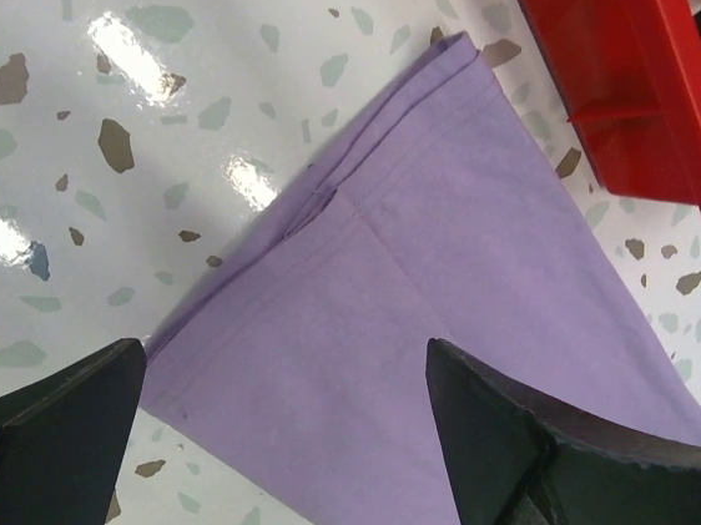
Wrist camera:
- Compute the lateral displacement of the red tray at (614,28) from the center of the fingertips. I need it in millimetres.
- 135mm to the right
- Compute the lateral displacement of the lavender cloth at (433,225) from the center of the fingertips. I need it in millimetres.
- 72mm to the right
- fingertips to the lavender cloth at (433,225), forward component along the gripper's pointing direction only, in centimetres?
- 10.1cm
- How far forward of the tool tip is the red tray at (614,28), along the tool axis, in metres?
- 0.126m
